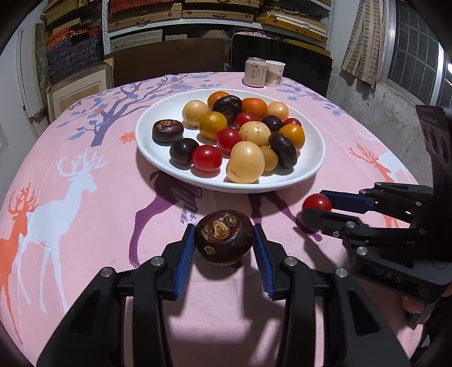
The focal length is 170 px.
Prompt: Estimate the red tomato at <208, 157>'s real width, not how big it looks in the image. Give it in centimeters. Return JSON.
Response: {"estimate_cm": 2.9}

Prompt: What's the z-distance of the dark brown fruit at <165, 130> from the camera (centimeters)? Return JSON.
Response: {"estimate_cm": 19.7}

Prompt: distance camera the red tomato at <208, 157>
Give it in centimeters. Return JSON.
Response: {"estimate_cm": 16.4}

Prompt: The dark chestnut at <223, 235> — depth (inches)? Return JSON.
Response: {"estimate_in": 4.1}

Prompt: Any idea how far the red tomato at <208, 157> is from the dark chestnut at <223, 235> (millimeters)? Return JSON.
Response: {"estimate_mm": 84}

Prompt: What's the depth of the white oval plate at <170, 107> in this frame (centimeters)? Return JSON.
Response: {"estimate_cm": 25.7}

